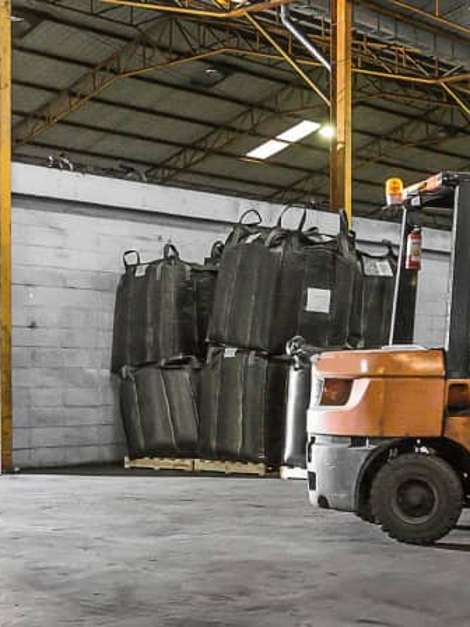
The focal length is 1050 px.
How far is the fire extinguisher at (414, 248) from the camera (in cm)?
593.0
